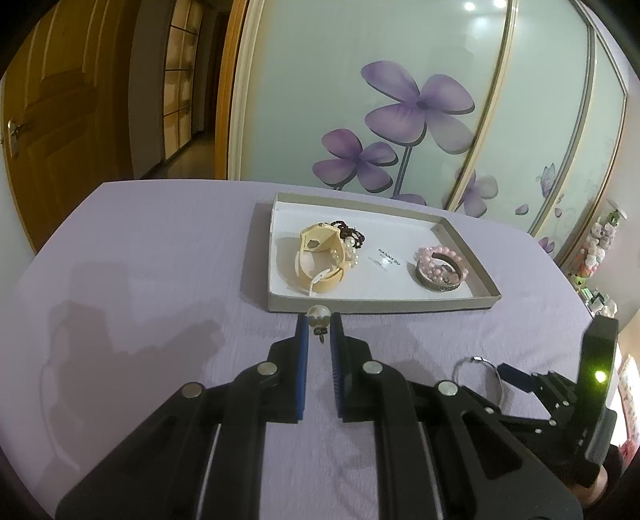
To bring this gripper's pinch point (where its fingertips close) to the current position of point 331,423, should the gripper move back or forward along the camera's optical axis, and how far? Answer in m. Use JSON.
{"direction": "forward", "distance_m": 0.022}

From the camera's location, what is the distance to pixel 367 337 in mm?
217

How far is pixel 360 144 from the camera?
69.5 cm

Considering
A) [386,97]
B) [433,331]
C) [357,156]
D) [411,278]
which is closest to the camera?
[433,331]

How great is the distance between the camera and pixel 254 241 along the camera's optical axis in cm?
28.9

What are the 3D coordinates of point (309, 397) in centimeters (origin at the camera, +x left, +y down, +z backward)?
(0.8, 10.4, -16.7)

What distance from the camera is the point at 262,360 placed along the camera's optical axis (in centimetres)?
18.2

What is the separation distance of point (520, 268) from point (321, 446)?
1.648ft

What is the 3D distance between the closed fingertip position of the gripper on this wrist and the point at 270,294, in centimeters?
8.3

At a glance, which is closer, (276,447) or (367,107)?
(276,447)

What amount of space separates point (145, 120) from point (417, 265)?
7.399ft

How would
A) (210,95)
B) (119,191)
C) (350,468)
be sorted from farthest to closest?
1. (210,95)
2. (119,191)
3. (350,468)

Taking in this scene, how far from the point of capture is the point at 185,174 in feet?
6.916

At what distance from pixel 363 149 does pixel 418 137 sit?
0.646 feet

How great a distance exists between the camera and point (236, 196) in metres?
0.362

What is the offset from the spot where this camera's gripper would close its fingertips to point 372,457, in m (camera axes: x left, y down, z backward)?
(-0.039, 0.109, -0.004)

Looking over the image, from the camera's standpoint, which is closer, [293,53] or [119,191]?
[119,191]

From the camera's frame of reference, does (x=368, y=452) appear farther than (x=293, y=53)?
No

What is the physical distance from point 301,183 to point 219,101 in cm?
37.1

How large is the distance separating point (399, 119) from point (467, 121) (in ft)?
0.899

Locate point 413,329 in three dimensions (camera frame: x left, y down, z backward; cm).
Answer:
(-9.7, 7.0, -23.3)

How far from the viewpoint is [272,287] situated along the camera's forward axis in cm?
23.8

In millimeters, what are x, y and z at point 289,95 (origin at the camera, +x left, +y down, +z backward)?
(85, -462, -567)

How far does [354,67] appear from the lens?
0.523 meters

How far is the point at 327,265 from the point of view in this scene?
0.280 metres

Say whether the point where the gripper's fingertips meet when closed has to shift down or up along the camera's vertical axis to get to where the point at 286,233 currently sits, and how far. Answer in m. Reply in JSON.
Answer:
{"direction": "up", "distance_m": 0.069}

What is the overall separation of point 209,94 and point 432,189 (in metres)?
3.428
